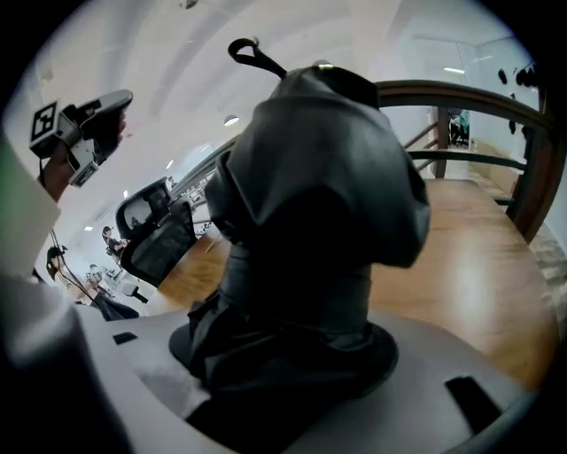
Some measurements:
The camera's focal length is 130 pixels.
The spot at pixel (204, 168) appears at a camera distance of 69.2 cm.
